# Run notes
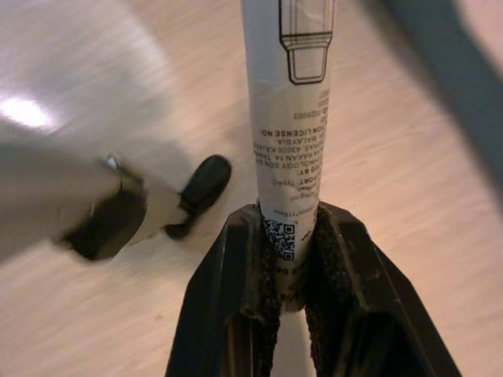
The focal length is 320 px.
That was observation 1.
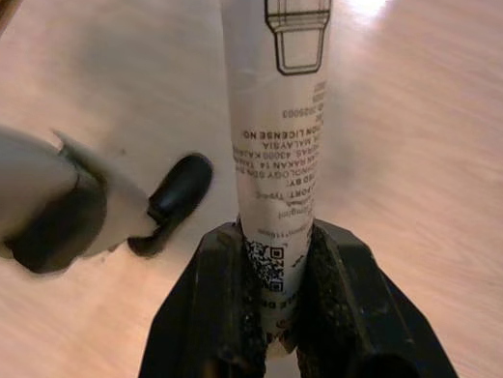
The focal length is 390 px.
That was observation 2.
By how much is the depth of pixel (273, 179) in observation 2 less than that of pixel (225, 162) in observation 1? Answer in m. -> 0.558 m
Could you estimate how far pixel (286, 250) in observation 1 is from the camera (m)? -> Approximately 0.075 m
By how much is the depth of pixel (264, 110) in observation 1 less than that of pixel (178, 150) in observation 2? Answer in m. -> 0.612 m
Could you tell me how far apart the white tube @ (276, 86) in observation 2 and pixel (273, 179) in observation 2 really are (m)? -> Approximately 0.015 m
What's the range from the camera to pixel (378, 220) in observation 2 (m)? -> Approximately 0.602 m
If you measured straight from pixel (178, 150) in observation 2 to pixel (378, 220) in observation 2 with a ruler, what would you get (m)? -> Approximately 0.345 m
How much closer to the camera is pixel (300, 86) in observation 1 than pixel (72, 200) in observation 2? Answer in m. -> 0.224 m
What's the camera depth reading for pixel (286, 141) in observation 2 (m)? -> Approximately 0.065 m
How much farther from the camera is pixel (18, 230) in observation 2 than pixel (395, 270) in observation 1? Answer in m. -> 0.192 m
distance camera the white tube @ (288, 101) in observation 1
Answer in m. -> Approximately 0.062 m
